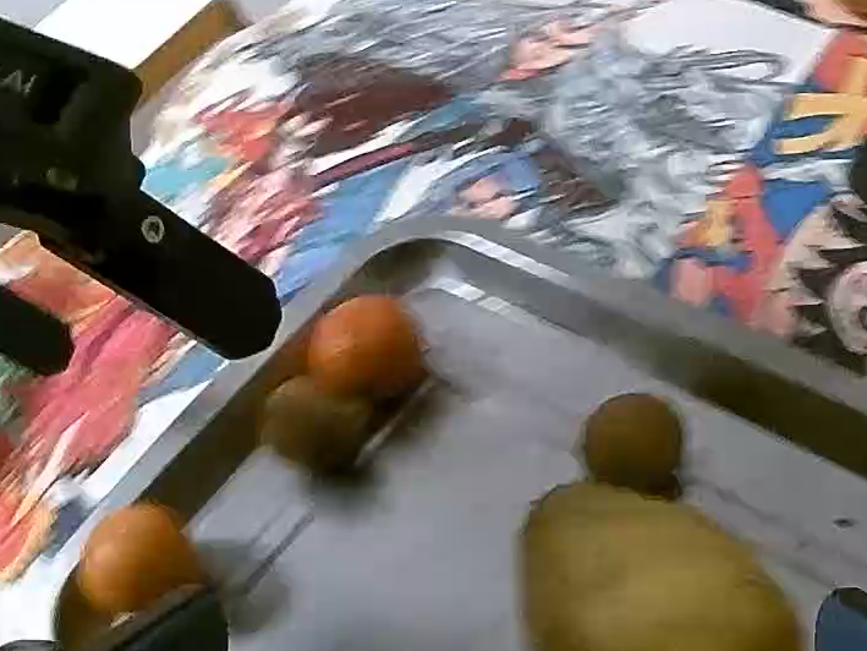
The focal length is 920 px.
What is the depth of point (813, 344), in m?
0.27
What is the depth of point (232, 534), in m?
0.26
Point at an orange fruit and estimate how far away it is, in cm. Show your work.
Location: (363, 348)
Opposite edges: (308, 348), (421, 348)
Size in pixels = 421 − 308 = 113 px
True size ≈ 3.4 cm
Depth = focal length × true size ÷ size in pixels = 920 × 3.4 ÷ 113 = 27.7 cm
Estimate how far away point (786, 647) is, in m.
0.17
